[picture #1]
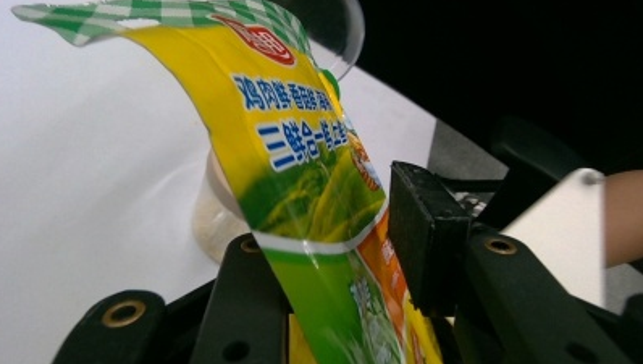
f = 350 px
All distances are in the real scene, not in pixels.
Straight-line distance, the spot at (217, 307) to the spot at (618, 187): 0.424 m.
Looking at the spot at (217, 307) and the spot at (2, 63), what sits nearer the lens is the spot at (217, 307).
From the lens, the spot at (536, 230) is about 0.131 m away.
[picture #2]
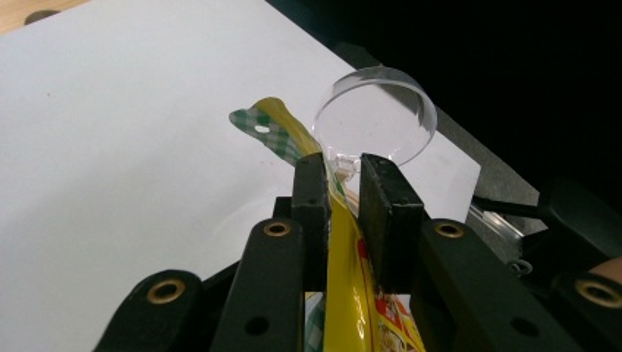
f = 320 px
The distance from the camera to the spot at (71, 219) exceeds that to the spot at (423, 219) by 0.172 m.
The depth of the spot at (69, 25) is 0.326 m.
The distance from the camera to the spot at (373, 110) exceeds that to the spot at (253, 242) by 0.143 m.
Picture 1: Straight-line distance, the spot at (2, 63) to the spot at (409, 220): 0.358 m.
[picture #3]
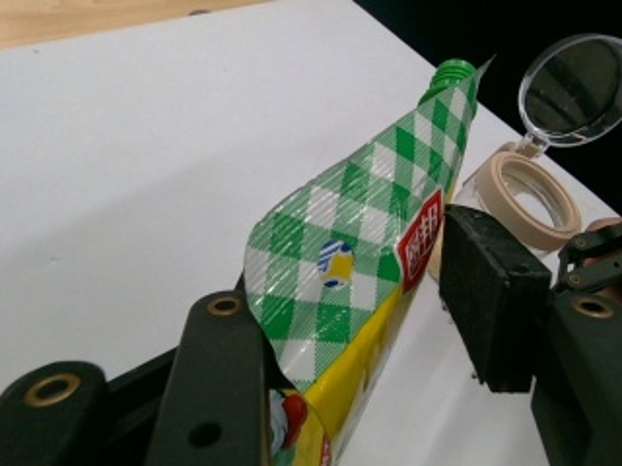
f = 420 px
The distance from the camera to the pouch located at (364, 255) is 0.082 m.
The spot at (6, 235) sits 0.237 m from the camera.
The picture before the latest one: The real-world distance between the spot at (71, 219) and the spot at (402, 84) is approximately 0.266 m.
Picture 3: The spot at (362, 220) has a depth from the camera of 0.082 m.
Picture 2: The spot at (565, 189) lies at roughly 0.384 m from the camera.
